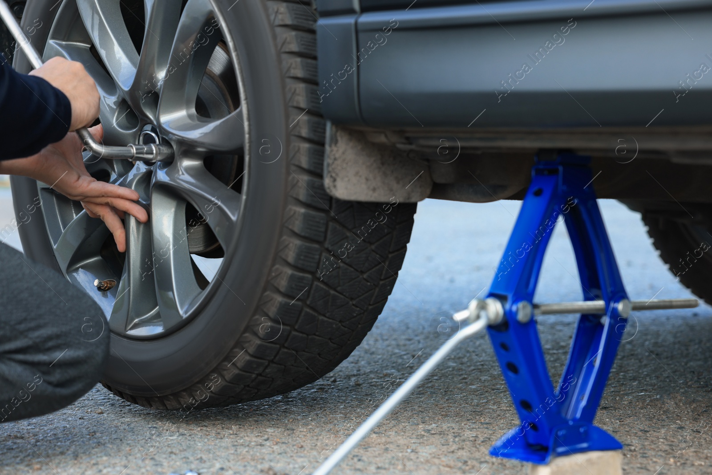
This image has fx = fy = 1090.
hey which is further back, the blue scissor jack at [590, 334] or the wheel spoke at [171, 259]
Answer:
wheel spoke
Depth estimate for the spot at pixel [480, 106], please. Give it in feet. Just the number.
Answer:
3.5
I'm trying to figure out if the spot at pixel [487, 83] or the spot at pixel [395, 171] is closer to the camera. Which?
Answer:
spot at pixel [487, 83]
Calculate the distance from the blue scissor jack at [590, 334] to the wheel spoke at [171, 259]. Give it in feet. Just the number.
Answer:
1.7
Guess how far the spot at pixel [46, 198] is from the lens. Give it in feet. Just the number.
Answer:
5.0
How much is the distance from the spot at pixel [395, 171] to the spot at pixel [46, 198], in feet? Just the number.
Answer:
1.8
